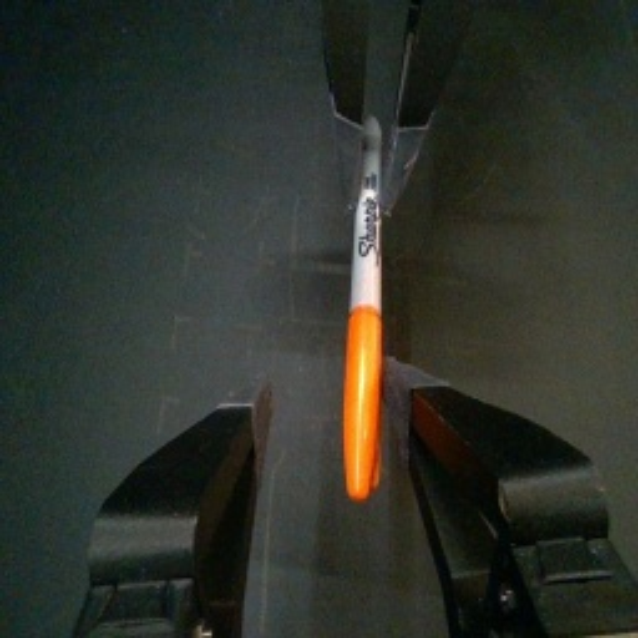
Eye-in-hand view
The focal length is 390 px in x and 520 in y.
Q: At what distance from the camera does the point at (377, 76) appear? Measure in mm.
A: 280
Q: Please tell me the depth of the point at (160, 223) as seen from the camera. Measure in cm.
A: 26.9
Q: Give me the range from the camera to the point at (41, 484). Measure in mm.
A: 222
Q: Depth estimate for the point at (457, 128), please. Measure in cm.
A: 27.3
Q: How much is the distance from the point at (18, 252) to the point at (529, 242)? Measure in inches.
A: 13.4
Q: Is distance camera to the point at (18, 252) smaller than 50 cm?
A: yes
